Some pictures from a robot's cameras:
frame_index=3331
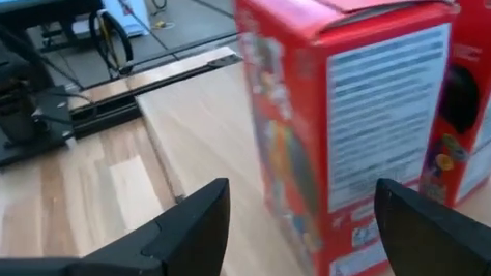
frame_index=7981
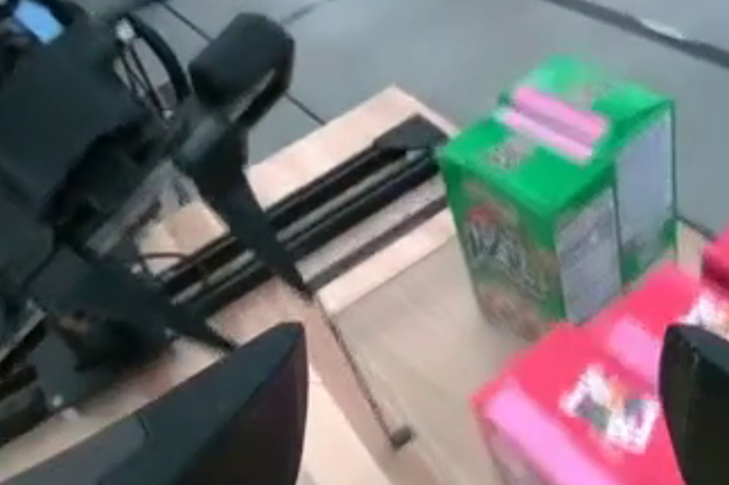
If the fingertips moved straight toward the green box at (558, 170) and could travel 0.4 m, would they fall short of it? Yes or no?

no

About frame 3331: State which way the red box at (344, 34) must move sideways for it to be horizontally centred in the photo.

left

